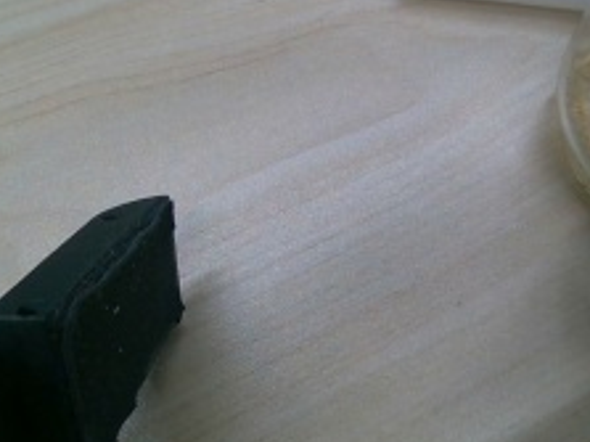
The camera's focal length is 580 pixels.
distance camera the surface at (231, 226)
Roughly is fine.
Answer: The camera is 11 cm from the surface at (231, 226).
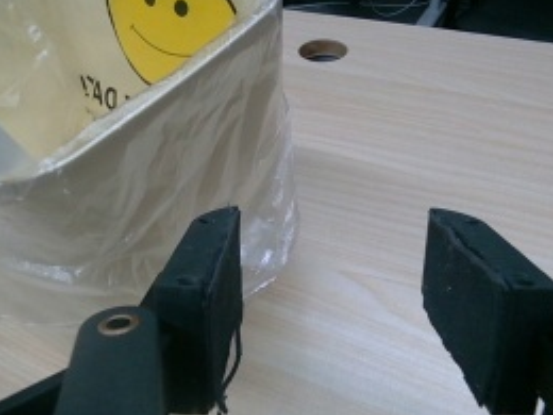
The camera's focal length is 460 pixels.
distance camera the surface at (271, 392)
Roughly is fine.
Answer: The camera is 23 cm from the surface at (271, 392).
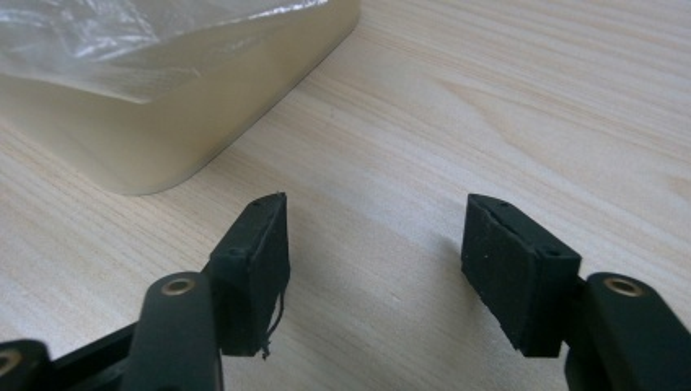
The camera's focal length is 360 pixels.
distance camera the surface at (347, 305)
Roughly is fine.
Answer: The camera is 10 cm from the surface at (347, 305).
